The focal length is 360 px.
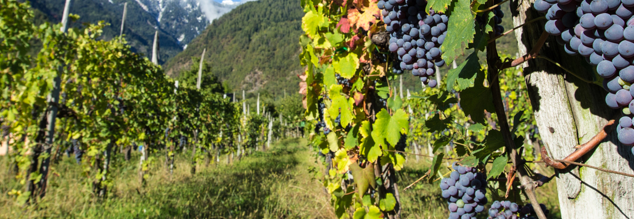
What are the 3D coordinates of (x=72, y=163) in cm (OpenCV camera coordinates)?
(-719, 159, 968)

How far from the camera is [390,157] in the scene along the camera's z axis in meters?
2.13

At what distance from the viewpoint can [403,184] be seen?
657 cm

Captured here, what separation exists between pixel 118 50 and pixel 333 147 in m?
4.83

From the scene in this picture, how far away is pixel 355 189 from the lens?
2.32m

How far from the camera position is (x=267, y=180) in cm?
675

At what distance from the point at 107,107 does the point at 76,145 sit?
5845 mm

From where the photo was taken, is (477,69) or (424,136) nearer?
(477,69)

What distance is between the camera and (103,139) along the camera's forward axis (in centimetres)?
485

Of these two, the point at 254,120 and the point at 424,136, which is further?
the point at 254,120

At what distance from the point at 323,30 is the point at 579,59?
1477 millimetres

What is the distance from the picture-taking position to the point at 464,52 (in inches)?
38.2

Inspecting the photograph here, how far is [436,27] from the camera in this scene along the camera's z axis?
1.22 metres

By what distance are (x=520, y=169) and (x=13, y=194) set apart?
16.6ft

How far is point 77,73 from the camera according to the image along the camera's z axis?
4878 millimetres

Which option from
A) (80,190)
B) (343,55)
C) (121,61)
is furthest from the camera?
(121,61)

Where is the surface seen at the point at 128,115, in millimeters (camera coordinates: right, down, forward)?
(-3418, 115, 6098)

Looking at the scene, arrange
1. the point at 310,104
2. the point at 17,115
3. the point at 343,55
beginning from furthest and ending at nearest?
the point at 17,115 > the point at 310,104 > the point at 343,55

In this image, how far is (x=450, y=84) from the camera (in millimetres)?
1073

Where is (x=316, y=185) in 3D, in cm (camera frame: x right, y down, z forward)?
(-7, 127, 615)

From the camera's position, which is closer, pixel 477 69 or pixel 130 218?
pixel 477 69

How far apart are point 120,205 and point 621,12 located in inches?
193

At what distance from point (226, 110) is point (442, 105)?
12.2 metres
